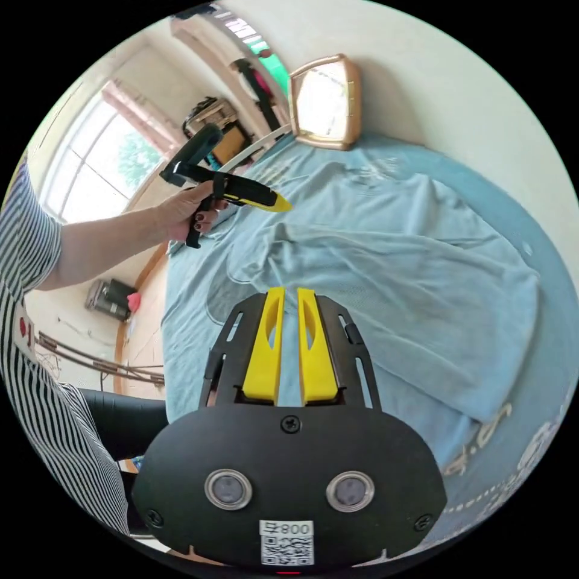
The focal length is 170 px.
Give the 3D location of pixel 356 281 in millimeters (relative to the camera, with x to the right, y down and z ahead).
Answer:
(111, -22, 270)

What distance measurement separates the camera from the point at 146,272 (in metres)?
2.959

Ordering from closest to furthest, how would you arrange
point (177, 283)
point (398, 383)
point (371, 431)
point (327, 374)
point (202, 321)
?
point (371, 431)
point (327, 374)
point (398, 383)
point (202, 321)
point (177, 283)

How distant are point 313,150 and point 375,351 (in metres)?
0.763

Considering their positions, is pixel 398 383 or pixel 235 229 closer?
pixel 398 383

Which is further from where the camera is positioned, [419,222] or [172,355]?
[172,355]

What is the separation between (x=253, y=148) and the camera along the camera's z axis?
655 mm

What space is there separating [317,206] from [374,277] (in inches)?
9.55

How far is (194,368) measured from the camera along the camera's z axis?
358 millimetres

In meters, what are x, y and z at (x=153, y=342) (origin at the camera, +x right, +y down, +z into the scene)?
(-1.806, 0.636, 1.715)

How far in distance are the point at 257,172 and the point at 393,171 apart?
0.609 meters

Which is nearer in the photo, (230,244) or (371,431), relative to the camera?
(371,431)

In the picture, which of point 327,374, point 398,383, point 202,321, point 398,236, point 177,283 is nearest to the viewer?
point 327,374

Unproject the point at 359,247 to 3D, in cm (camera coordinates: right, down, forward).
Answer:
(12.7, -8.7, 29.0)

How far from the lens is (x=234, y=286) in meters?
0.406

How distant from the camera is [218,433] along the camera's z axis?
0.039 m

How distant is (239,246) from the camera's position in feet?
1.523

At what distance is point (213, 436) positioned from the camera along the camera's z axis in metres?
0.038

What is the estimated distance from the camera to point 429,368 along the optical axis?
170mm

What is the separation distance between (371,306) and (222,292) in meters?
0.351

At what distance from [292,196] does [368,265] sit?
1.044 ft

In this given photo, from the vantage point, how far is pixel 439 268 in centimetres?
20.6

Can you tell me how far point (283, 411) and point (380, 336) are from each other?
8.63 inches
